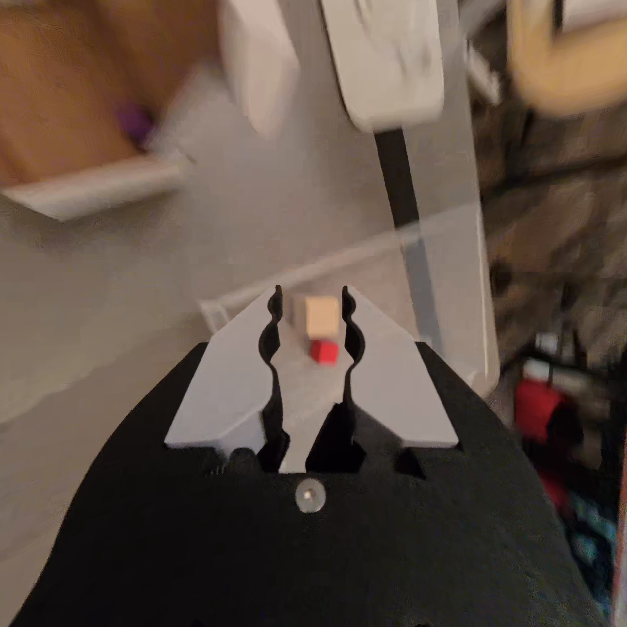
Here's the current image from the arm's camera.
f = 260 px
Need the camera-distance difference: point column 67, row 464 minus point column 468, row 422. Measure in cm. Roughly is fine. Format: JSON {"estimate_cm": 17}
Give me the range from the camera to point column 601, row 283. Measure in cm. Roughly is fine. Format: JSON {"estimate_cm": 263}
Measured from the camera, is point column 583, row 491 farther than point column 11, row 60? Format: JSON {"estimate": true}
